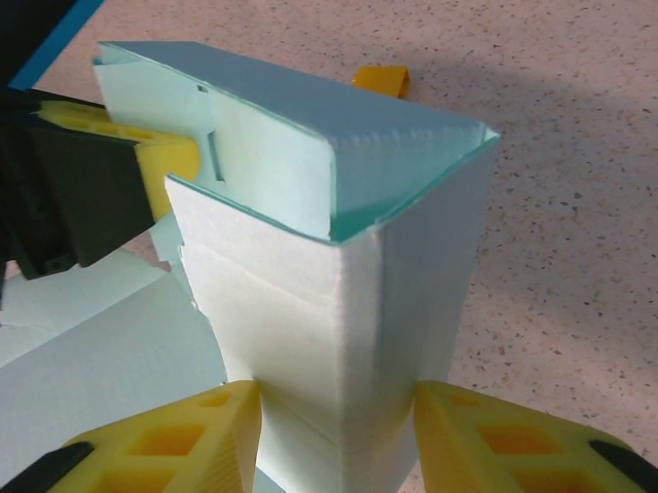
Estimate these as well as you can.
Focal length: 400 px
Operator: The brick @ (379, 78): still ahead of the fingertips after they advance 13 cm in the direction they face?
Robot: Yep
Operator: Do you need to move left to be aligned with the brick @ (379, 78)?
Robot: Nope
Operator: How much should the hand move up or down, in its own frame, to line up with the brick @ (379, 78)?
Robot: Up by 5.5 cm
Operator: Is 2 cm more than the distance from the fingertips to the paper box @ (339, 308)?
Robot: Nope
